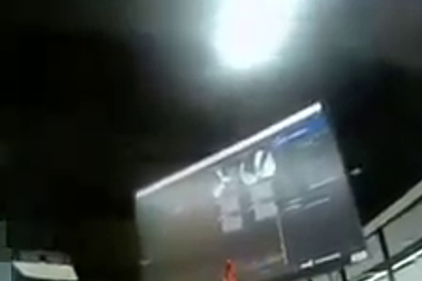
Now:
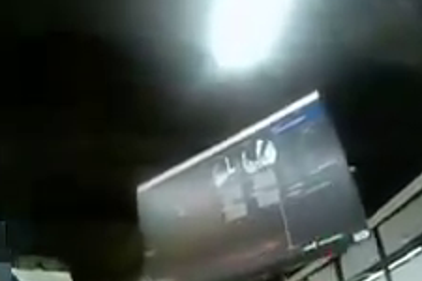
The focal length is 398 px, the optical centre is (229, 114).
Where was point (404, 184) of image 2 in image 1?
[409, 186]
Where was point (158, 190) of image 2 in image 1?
[155, 197]
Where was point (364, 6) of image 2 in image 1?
[371, 8]
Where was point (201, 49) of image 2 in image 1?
[207, 49]
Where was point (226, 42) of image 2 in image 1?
[231, 41]
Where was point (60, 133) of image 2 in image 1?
[64, 132]
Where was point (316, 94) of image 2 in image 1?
[318, 105]
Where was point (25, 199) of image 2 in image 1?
[28, 197]
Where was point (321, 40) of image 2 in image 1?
[327, 42]
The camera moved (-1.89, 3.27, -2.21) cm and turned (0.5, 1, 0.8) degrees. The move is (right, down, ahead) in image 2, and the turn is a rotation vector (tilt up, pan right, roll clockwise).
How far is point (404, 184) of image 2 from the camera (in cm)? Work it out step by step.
In image 1: (409, 186)
Lens distortion: too large to triangulate
Estimated depth ≈ 406.7 cm
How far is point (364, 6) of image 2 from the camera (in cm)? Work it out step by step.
In image 1: (371, 8)
Lens distortion: too large to triangulate
Estimated depth ≈ 227.0 cm
